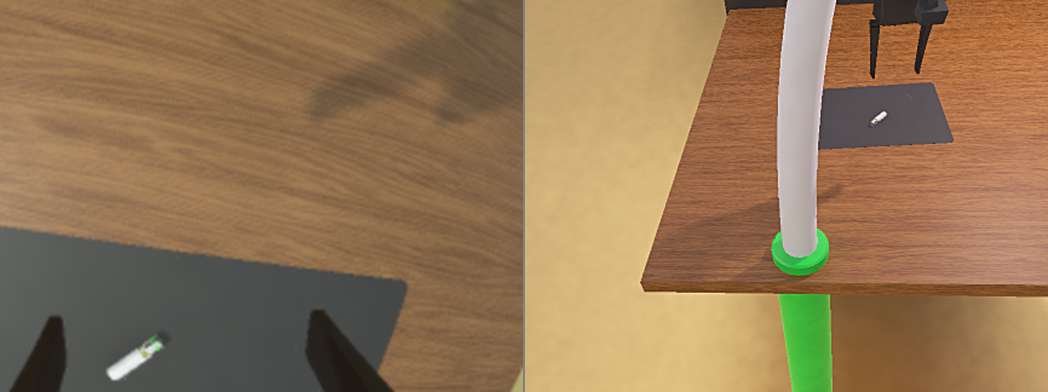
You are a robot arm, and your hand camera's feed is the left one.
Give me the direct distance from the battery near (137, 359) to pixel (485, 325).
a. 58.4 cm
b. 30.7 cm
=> b.
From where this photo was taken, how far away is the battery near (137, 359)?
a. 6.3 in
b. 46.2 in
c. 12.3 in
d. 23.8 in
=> c.
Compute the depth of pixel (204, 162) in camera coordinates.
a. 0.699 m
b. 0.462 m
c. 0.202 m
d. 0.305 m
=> d.
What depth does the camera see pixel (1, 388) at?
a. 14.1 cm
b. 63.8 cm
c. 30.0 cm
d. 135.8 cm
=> c.
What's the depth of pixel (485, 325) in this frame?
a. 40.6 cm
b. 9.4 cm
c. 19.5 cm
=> a.
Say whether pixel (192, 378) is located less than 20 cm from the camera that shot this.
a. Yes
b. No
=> b.
